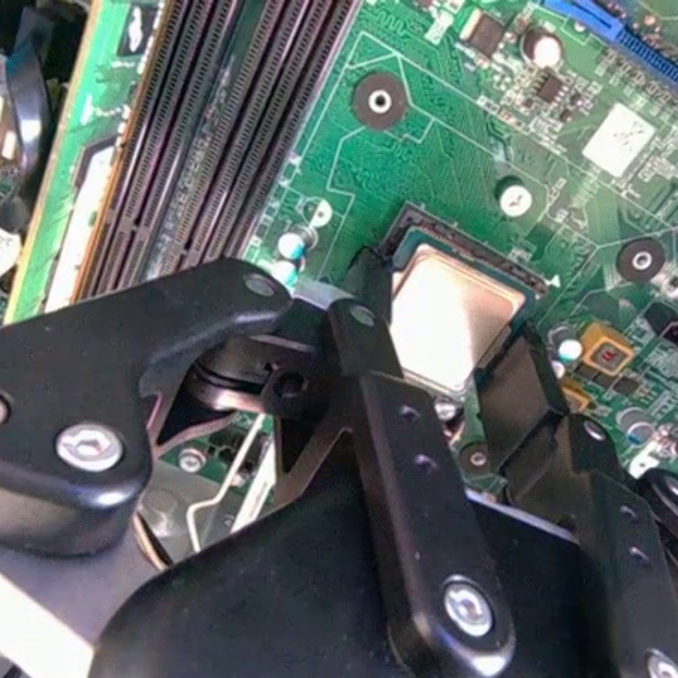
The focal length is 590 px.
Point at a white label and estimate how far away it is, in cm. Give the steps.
Position in the image: (624, 133)
Opposite edges: (600, 127), (638, 154)
Span in the image = sqrt((638 - 600)**2 + (154 - 127)**2) = 47 px
Physical span ~ 1.1 cm
Distance from the camera = focal length * physical span / span in the image = 590 * 1.1 / 47 = 13.8 cm
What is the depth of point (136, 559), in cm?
6.7
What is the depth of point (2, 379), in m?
0.07
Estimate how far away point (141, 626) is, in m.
0.05
